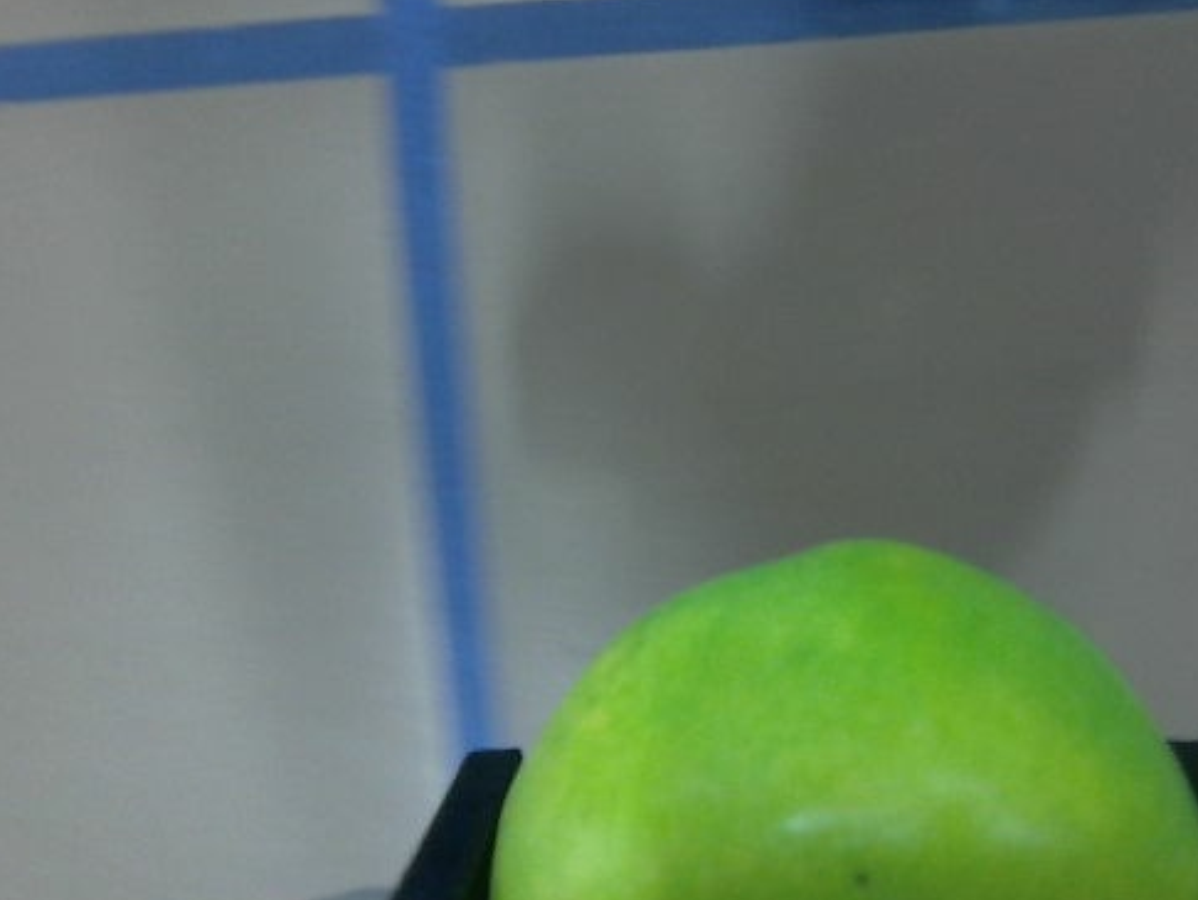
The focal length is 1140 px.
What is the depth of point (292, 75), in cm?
20.6
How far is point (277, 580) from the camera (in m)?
0.232
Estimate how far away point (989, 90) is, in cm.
21.1
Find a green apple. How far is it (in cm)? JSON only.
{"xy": [851, 748], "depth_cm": 12.0}
